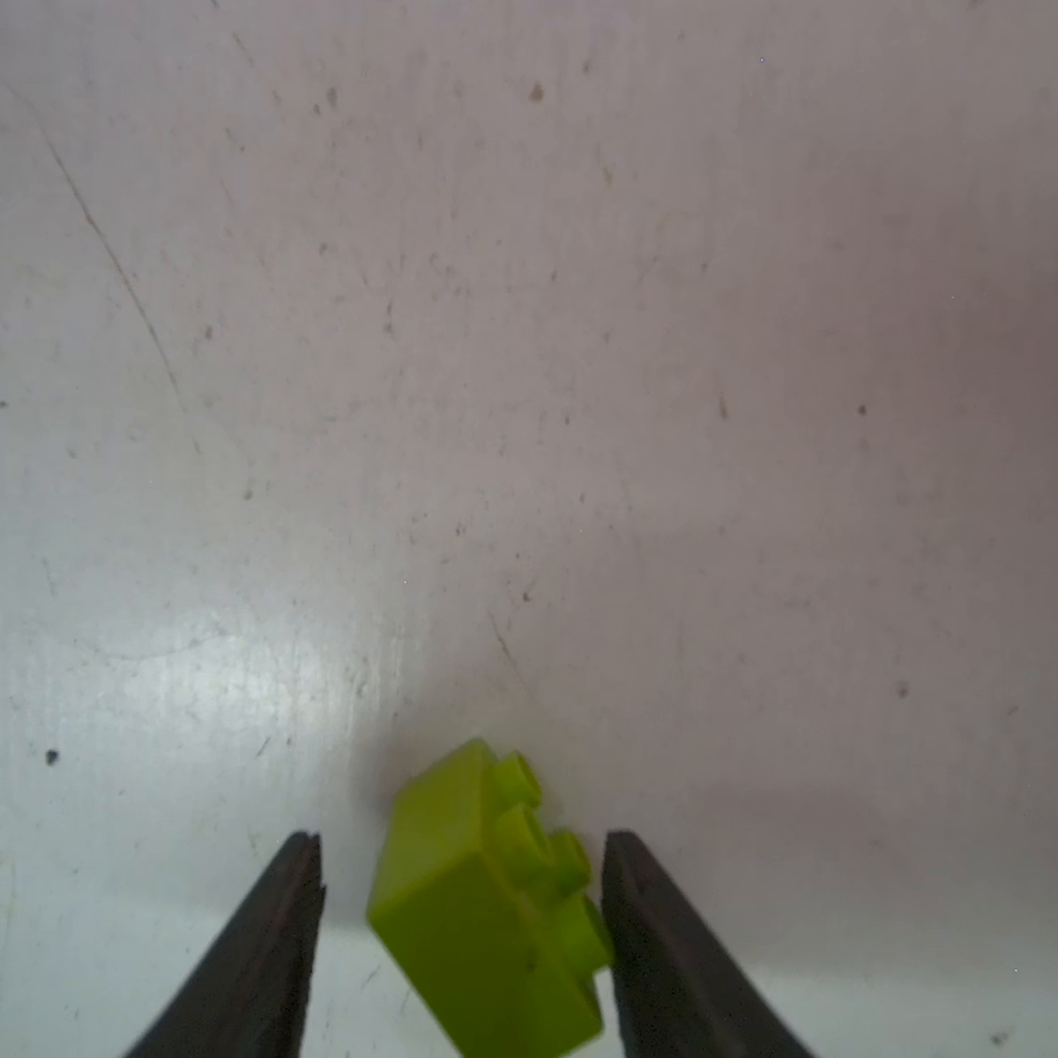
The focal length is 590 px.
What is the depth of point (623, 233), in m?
0.098
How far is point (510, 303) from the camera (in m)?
0.100
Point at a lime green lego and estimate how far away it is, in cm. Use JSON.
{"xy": [484, 916], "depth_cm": 7.9}
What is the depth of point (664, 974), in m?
0.071
